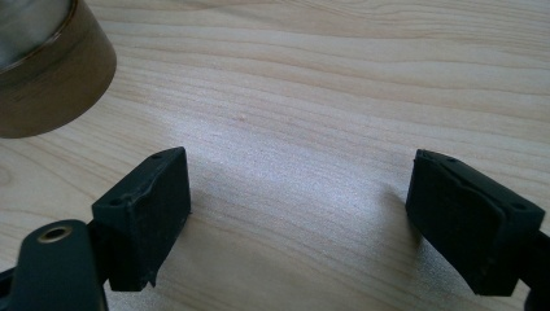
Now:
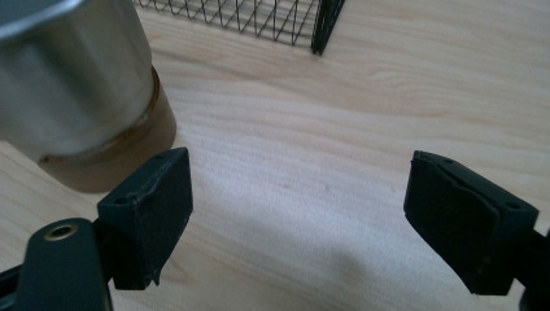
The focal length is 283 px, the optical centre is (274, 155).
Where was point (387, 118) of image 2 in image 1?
[364, 42]
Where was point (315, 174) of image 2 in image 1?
[277, 105]
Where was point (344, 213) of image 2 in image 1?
[309, 145]
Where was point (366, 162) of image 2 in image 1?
[338, 90]
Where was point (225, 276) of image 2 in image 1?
hidden
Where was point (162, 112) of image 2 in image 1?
[87, 35]
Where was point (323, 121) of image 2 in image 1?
[288, 48]
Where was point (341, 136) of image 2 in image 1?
[309, 63]
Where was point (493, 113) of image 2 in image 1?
[490, 31]
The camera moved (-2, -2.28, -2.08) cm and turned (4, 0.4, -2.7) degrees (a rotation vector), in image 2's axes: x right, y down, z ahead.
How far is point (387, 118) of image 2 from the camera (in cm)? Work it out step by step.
Same point in image 1: (364, 42)
Lens distortion: small
Without the rotation = (364, 42) rotated by (-4, -0.4, 2.7) degrees = (364, 69)
Shift in y = 69 - 118 = -49 px
Pixels from centre = 69 - 155 = -86 px
Depth = (focal length * move down - pixels from centre * move ahead) / shift = (283 * (-2.28) - (-86) * (-2.08)) / (-49) = (-645.24 - 178.88) / (-49) = -824.12 / (-49) = 16.8 cm
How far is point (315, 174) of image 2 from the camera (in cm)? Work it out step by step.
Same point in image 1: (277, 105)
Lens distortion: small
Without the rotation = (277, 105) rotated by (-4, -0.4, 2.7) degrees = (277, 125)
Shift in y = 125 - 174 = -49 px
Pixels from centre = 125 - 155 = -30 px
Depth = (focal length * move down - pixels from centre * move ahead) / shift = (283 * (-2.28) - (-30) * (-2.08)) / (-49) = (-645.24 - 62.4) / (-49) = -707.64 / (-49) = 14.4 cm
